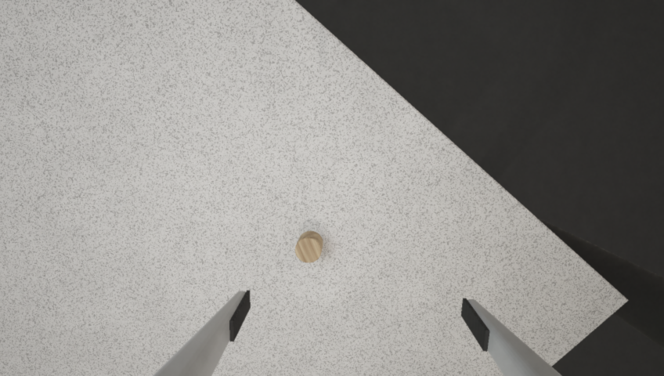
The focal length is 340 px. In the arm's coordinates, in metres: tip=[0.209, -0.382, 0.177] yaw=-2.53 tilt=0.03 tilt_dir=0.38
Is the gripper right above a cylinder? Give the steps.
Cylinder: at (309, 247)
Spot straight below the gripper: (351, 198)
Gap right in the image ≈ -0.048 m
Gap up in the image ≈ -0.054 m
Image right, in the arm's axes = (cos(yaw), sin(yaw)) = (cos(-2.53), sin(-2.53)) = (-0.819, -0.574)
Image up, in the arm's axes = (-sin(yaw), cos(yaw)) = (0.574, -0.819)
Move = gap right × image right + gap up × image up = -0.048 × (-0.819, -0.574) + (-0.054) × (0.574, -0.819) = (0.008, 0.072) m
Goal = tip + move = (0.209, -0.382) + (0.008, 0.072) = (0.217, -0.310) m
Length of the move = √(0.008² + 0.072²) = 0.072 m
Lined up (within 0.02 m)? 0.072 ≥ 0.02, so no
